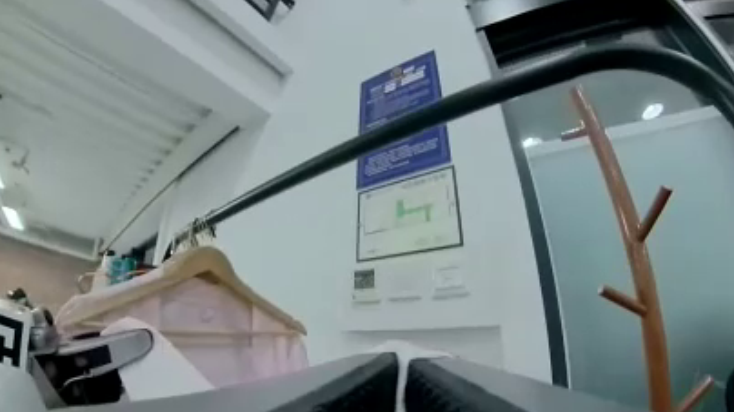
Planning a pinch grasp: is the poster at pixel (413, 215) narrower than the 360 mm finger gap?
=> yes
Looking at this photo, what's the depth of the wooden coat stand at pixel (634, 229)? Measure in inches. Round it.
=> 14 in or so.
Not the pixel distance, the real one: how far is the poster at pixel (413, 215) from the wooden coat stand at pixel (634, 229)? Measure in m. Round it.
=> About 0.48 m.
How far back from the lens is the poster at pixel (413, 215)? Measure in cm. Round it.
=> About 69 cm.
